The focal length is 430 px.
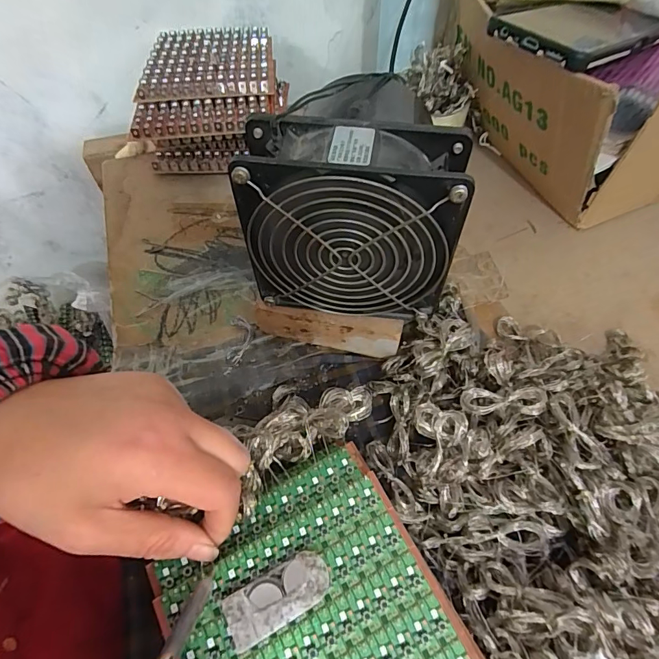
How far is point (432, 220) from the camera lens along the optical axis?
8.35 inches

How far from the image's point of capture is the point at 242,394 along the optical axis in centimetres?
30.8

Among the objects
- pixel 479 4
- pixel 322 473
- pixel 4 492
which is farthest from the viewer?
pixel 479 4

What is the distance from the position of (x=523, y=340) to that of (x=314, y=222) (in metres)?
0.20

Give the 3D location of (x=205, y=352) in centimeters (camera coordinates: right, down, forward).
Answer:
(-9.6, 1.8, 32.9)

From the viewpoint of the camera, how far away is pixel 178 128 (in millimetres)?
365

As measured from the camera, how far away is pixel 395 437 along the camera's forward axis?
279 mm

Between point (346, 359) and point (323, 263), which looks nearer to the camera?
point (323, 263)

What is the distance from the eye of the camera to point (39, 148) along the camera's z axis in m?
0.53

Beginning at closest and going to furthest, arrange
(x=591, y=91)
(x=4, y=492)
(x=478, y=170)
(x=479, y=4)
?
(x=4, y=492)
(x=591, y=91)
(x=479, y=4)
(x=478, y=170)

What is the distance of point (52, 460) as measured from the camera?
0.568 ft

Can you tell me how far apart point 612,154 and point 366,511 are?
0.33m

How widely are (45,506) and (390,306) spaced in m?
0.21

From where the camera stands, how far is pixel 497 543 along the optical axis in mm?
244

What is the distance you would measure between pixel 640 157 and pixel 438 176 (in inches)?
10.05

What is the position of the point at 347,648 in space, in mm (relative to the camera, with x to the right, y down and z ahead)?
(9, 152, 203)

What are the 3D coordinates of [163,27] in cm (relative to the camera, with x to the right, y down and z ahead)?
(-18.3, -33.1, 46.8)

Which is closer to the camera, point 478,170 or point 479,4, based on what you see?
point 479,4

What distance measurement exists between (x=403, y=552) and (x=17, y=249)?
693 mm

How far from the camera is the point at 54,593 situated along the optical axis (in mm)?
263

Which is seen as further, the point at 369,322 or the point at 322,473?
the point at 369,322

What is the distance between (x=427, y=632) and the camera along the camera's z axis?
8.16 inches

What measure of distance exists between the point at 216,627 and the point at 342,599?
0.203 ft
